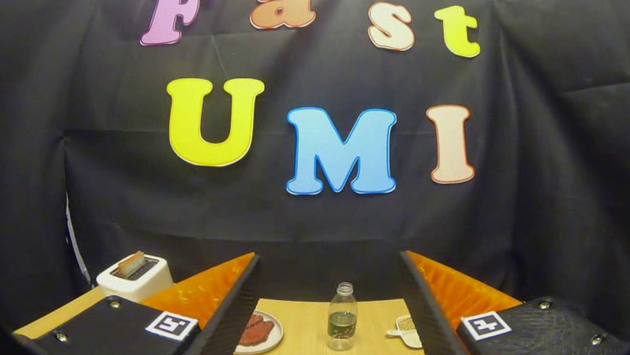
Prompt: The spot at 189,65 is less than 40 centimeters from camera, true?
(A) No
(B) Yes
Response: (A) No

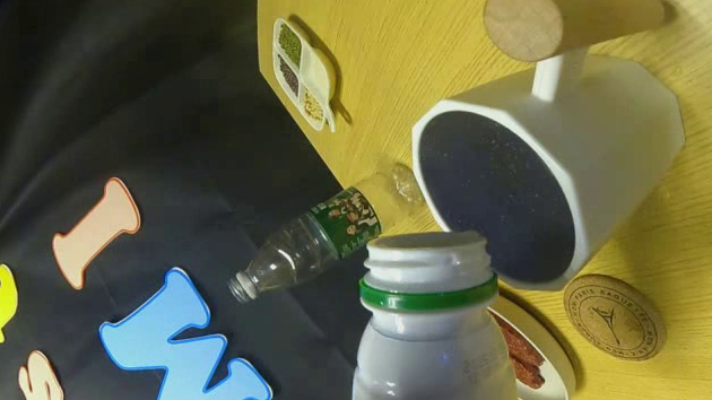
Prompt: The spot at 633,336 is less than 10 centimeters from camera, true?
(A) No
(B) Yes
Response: (A) No

